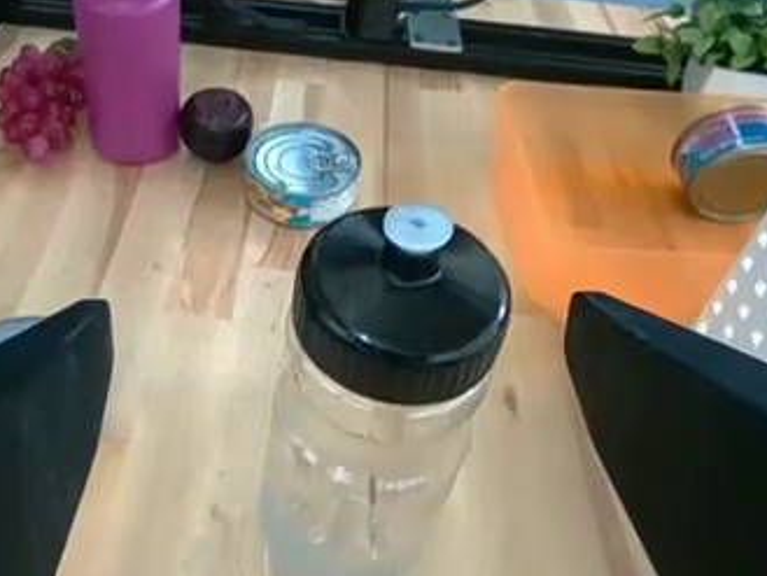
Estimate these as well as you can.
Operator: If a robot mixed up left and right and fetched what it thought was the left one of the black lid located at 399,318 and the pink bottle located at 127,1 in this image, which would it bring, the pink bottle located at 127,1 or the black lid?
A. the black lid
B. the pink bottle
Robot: A.
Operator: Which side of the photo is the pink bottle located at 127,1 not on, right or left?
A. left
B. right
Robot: B.
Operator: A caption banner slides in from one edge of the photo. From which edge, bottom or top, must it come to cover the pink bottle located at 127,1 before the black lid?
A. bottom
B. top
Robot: B.
